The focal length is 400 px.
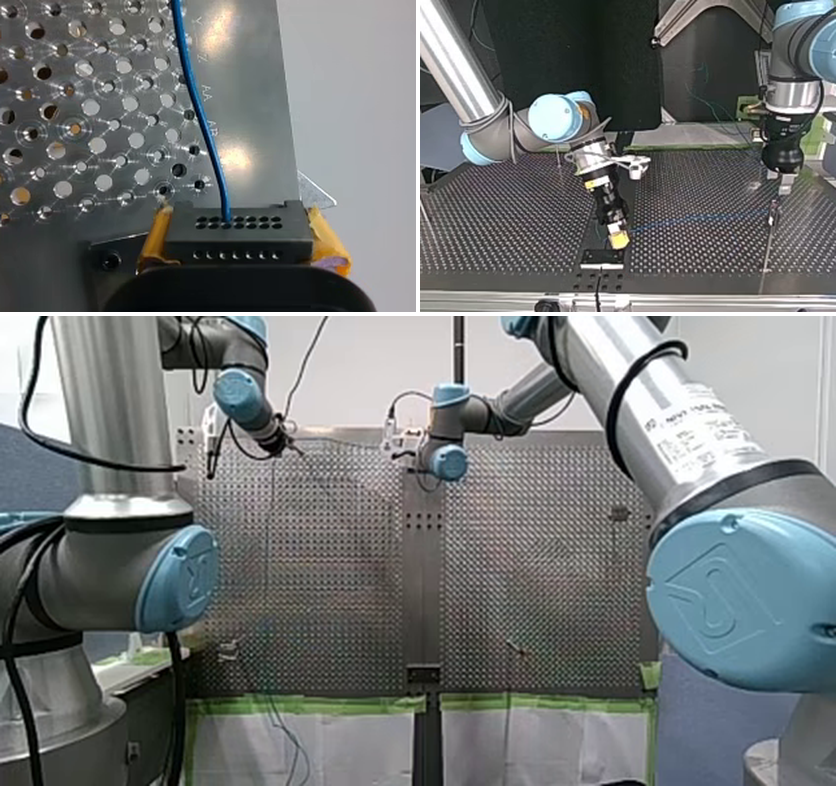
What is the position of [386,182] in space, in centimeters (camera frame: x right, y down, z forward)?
(12.9, 1.9, 28.4)

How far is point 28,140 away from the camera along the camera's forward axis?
20.7 cm

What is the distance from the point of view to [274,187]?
0.240 metres

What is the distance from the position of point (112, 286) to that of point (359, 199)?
0.175m

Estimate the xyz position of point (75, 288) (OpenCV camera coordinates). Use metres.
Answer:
(-0.069, 0.069, 0.213)

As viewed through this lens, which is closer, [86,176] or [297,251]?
[297,251]

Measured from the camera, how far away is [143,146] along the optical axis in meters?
0.220

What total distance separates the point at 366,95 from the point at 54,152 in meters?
0.203

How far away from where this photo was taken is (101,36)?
0.704ft

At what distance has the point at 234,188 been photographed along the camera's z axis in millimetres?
234

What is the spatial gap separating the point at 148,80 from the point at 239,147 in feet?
0.207

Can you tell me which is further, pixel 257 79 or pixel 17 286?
pixel 257 79

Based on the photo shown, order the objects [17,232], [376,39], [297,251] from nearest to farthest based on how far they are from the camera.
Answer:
[297,251] < [17,232] < [376,39]

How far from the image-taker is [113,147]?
21.7cm

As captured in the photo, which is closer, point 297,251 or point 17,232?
point 297,251

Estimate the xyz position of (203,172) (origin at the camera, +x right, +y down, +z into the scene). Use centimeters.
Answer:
(-0.3, 1.0, 22.9)

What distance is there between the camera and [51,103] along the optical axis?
0.688ft

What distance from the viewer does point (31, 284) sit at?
209mm

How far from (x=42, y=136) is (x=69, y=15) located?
63 millimetres

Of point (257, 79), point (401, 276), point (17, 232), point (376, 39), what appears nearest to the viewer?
point (17, 232)

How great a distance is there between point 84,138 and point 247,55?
0.102m

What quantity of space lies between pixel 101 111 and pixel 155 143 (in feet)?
0.105

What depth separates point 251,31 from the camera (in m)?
0.235
